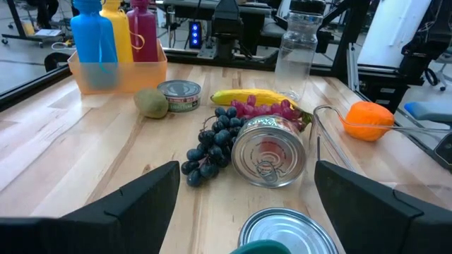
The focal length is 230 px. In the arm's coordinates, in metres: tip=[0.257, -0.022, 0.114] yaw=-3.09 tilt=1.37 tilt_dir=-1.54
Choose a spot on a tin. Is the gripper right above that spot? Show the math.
Tin: pixel (269, 152)
Where the gripper would land: below the picture
Error right in the picture ≈ 0.044 m
Error up in the picture ≈ 0.127 m
Picture right, in the arm's axes = (cos(yaw), sin(yaw)) = (cos(-3.09), sin(-3.09)) = (-0.999, -0.052)
Picture up, in the arm's axes = (-sin(yaw), cos(yaw)) = (0.052, -0.999)
Move = error right × picture right + error up × picture up = 0.044 × (-0.999, -0.052) + 0.127 × (0.052, -0.999) = (-0.037, -0.129) m
New position = tip + move = (0.257, -0.022) + (-0.037, -0.129) = (0.220, -0.151) m
Distance to move = √((-0.037)² + (-0.129)²) = 0.134 m
Lined up (within 0.02 m)? 0.134 ≥ 0.02, so no
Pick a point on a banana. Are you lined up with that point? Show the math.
Banana: pixel (267, 97)
Where the gripper would land: below the picture
Error right in the picture ≈ 0.077 m
Error up in the picture ≈ 0.340 m
Picture right, in the arm's axes = (cos(yaw), sin(yaw)) = (cos(-3.09), sin(-3.09)) = (-0.999, -0.052)
Picture up, in the arm's axes = (-sin(yaw), cos(yaw)) = (0.052, -0.999)
Move = error right × picture right + error up × picture up = 0.077 × (-0.999, -0.052) + 0.340 × (0.052, -0.999) = (-0.059, -0.344) m
New position = tip + move = (0.257, -0.022) + (-0.059, -0.344) = (0.198, -0.366) m
Distance to move = √((-0.059)² + (-0.344)²) = 0.349 m
Lined up (within 0.02 m)? 0.349 ≥ 0.02, so no
